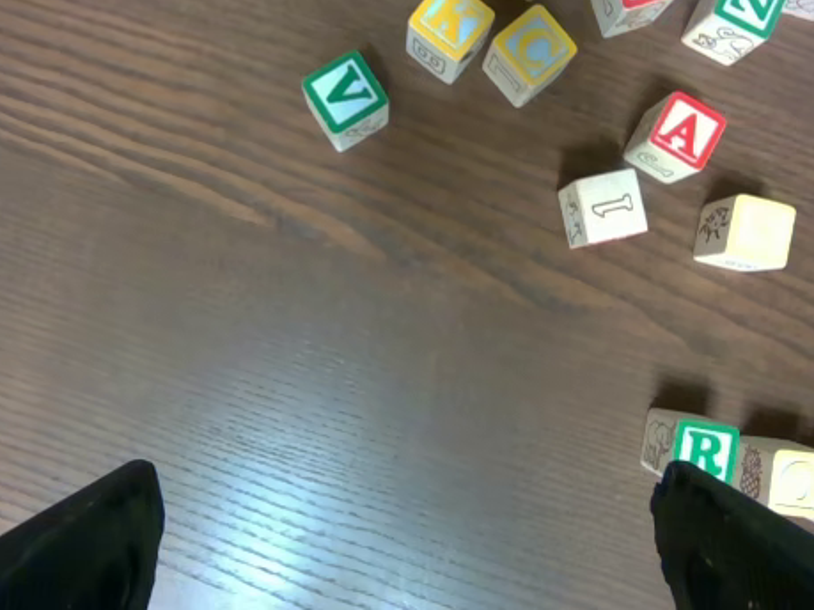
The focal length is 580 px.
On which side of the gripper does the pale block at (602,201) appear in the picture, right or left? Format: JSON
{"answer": "right"}
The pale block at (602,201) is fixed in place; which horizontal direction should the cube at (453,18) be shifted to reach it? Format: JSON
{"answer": "right"}
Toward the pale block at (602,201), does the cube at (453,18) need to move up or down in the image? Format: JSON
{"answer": "down"}
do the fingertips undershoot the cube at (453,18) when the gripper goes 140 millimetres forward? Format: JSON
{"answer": true}
